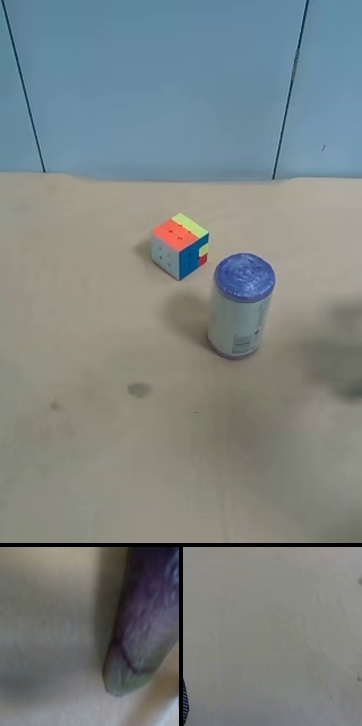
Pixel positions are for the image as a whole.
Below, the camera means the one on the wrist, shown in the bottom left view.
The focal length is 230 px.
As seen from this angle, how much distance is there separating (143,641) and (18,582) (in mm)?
65

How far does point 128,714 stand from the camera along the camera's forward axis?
0.434ft

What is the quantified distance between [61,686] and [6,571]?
0.065 metres

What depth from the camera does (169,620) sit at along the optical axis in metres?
0.091

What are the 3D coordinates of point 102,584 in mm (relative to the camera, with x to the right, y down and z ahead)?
(7, -26, 113)

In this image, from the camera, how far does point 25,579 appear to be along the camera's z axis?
0.112 meters

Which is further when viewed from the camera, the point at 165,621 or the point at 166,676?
the point at 166,676

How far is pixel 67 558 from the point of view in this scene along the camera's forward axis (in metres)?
0.110

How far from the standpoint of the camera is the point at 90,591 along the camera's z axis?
114mm

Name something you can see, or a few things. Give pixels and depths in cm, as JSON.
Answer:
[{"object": "eggplant", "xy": [153, 618], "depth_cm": 9.0}]

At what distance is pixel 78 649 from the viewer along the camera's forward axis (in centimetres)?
12.2

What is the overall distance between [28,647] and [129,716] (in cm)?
7.0

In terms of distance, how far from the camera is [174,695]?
130 millimetres

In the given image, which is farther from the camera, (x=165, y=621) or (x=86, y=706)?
(x=86, y=706)

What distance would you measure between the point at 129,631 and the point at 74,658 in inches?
1.53

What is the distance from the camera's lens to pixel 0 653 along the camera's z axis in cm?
12.1

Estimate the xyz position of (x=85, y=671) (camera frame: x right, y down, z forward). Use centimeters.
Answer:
(-0.2, 1.9, 12.5)

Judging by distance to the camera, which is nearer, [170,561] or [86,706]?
[170,561]
